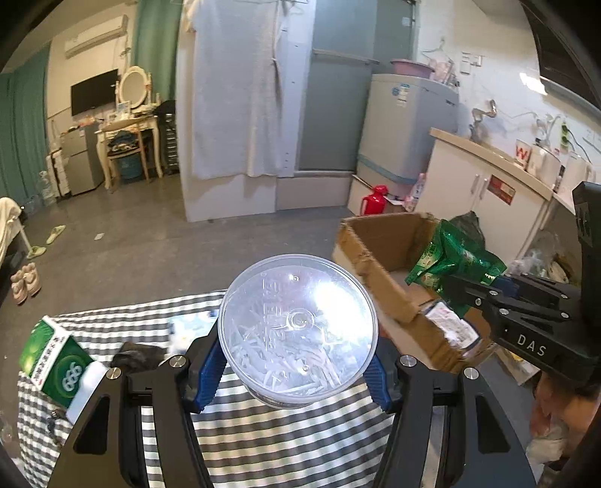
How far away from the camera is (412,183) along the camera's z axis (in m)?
1.191

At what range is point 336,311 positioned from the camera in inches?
3.39

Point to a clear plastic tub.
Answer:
(299, 327)

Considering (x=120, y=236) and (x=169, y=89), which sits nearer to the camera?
(x=120, y=236)

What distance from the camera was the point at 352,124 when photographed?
1360mm

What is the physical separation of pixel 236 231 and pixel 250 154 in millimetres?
466

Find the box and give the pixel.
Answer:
(379, 255)

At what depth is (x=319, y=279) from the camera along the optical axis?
0.091 metres

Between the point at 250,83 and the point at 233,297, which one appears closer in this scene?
the point at 233,297

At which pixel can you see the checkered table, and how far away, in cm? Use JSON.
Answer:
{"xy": [263, 443], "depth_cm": 17.9}

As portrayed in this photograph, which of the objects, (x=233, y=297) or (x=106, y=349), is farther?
(x=106, y=349)

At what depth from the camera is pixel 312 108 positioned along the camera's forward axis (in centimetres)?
123.8

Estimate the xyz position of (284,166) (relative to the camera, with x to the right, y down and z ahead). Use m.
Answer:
(-0.043, -0.594, 1.431)

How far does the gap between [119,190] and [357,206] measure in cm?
230.6

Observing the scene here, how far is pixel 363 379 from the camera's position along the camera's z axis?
24.1 cm

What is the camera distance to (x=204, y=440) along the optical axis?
0.172 meters

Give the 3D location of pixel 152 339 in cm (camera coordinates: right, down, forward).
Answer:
(-18.6, 10.9, 25.6)

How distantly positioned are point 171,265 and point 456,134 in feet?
6.144

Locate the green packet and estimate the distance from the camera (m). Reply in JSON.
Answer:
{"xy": [451, 258], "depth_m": 0.155}

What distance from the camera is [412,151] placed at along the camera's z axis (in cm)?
105.9
